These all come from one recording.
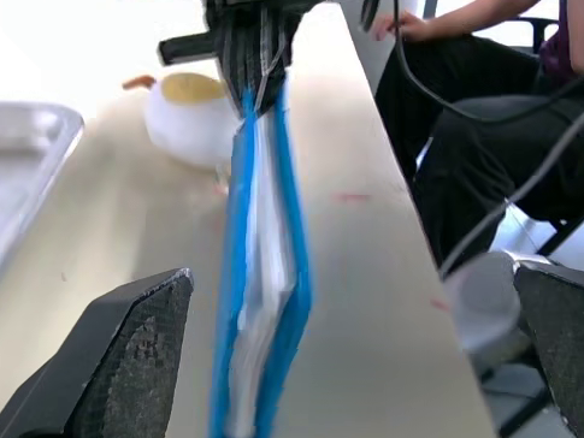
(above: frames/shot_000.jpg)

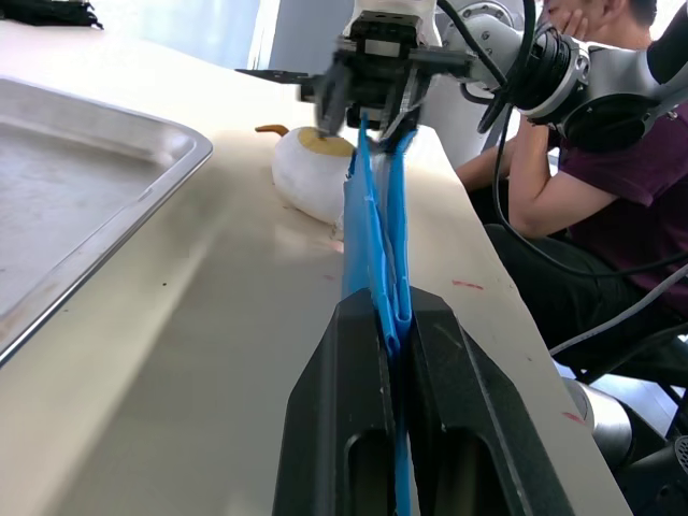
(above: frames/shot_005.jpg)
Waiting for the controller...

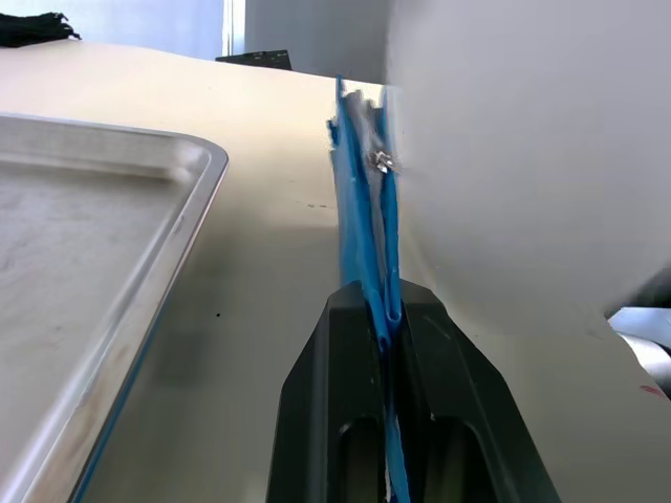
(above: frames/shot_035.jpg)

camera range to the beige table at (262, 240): 9.1 inches
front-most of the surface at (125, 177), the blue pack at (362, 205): the blue pack at (362, 205)
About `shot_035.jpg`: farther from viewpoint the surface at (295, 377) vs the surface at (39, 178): the surface at (39, 178)
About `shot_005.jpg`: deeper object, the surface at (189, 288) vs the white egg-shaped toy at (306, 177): the white egg-shaped toy at (306, 177)
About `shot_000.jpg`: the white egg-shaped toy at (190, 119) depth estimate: 11.6 inches
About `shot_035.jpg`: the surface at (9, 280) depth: 7.3 inches
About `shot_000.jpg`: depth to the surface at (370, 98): 16.6 inches
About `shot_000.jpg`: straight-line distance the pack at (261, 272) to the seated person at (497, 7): 39.7 inches
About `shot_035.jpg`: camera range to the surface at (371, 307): 2.9 inches
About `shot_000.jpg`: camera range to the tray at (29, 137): 13.3 inches
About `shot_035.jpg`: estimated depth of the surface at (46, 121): 10.7 inches
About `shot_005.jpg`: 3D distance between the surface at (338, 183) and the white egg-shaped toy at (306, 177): 0.8 inches
